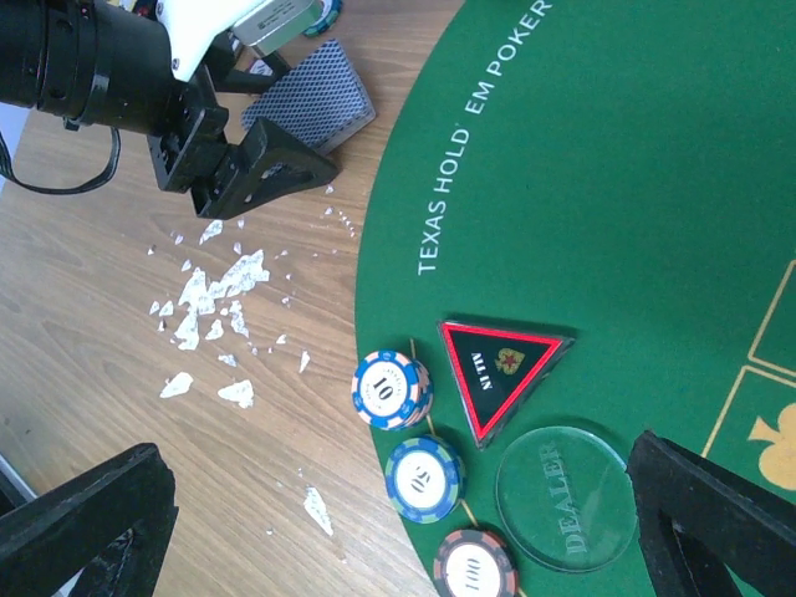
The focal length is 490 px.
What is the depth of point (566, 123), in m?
0.246
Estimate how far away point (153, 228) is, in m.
0.415
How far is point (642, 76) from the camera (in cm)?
23.1
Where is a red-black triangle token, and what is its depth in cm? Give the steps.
Location: (499, 363)
Opposite edges: (492, 438), (507, 330)
Span in the image = sqrt((507 - 492)^2 + (438 - 330)^2) = 109 px
Real span: about 5.1 cm
Distance from the camera = focal length * real span / span in the image = 490 * 5.1 / 109 = 22.9 cm
